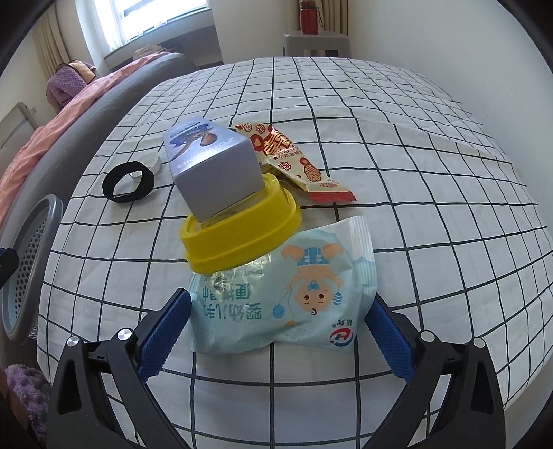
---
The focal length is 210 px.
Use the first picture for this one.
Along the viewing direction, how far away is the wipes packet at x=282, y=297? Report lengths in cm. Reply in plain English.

Roughly 9.2 cm.

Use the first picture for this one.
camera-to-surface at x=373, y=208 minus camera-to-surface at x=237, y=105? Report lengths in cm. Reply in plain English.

About -10.5 cm.

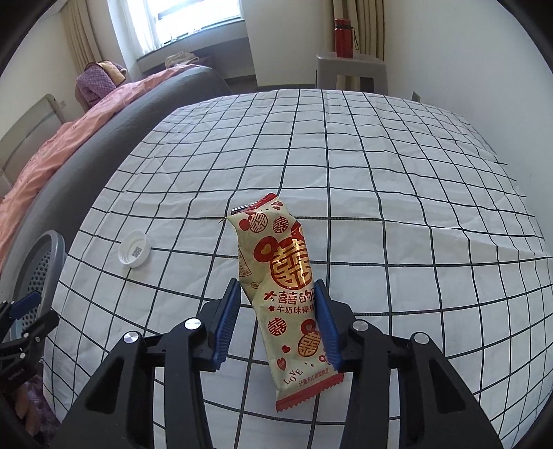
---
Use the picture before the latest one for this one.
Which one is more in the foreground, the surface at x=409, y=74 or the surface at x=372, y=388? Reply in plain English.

That would be the surface at x=372, y=388.

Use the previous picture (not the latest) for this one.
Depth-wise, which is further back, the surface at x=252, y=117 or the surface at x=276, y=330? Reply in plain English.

The surface at x=252, y=117 is deeper.

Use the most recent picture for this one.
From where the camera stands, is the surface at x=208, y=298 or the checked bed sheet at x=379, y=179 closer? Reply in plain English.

The closer one is the surface at x=208, y=298.

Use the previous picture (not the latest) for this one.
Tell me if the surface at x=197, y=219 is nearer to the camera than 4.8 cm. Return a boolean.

false

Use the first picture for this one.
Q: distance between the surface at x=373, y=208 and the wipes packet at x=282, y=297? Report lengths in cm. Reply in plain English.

Around 9.9 cm.

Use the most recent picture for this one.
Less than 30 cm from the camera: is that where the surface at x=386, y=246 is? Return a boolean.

true

